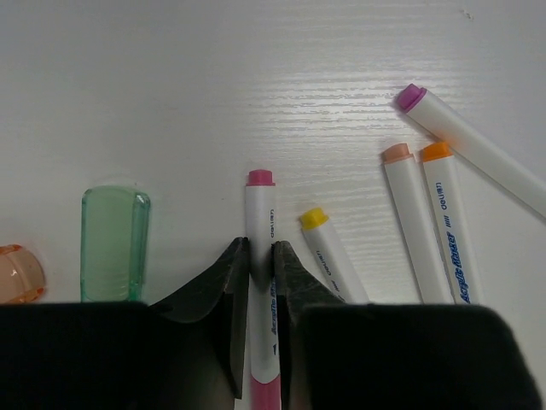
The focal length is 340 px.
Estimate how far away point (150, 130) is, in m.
0.148
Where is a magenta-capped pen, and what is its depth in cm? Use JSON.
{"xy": [260, 214], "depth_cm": 14.5}
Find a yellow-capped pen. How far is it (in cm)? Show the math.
Location: (328, 251)
Edges: (318, 267), (345, 253)
Size in the image = sqrt((345 - 318)^2 + (267 - 253)^2) = 30 px
Real size ≈ 1.4 cm
Depth = focal length * real size / size in the image = 340 * 1.4 / 30 = 15.9 cm
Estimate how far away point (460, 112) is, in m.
0.150
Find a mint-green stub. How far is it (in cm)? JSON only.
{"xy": [115, 243], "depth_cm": 13.9}
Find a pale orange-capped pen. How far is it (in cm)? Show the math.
Location: (414, 222)
Edges: (402, 230), (431, 221)
Size in the image = sqrt((431 - 402)^2 + (230 - 221)^2) = 30 px
Real size ≈ 1.3 cm
Depth = focal length * real size / size in the image = 340 * 1.3 / 30 = 14.7 cm
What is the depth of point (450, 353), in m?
0.031
